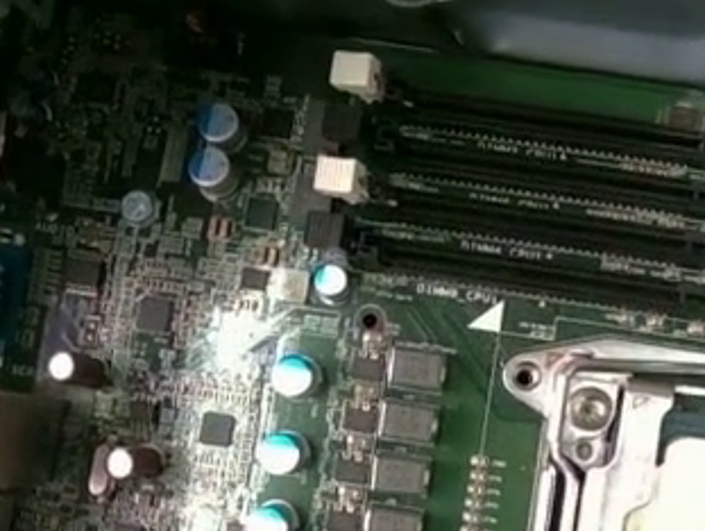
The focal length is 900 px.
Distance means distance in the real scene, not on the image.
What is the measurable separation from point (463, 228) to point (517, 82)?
3.2 cm

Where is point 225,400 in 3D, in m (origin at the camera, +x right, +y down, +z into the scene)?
(-0.025, 0.027, 0.180)

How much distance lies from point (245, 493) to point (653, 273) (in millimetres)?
92

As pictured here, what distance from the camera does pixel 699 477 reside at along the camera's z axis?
160mm

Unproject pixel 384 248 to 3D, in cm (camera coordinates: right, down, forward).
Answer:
(0.6, -0.3, 17.7)

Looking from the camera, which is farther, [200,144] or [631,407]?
[200,144]

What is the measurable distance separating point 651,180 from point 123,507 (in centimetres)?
12.3

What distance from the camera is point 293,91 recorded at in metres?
0.19

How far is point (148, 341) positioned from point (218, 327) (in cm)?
1.4

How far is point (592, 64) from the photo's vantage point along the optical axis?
0.608ft

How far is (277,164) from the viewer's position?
0.19m

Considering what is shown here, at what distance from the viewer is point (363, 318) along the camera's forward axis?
17.9 centimetres

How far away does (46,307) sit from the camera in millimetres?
187

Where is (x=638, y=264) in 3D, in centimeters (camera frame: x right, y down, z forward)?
(5.7, 0.0, 17.5)

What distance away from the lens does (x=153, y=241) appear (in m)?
0.19

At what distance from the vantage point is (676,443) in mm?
162

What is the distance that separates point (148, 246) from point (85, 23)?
4.9 cm

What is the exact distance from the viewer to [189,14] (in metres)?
0.18

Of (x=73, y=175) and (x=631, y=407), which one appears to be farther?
(x=73, y=175)

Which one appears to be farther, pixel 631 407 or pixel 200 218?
pixel 200 218
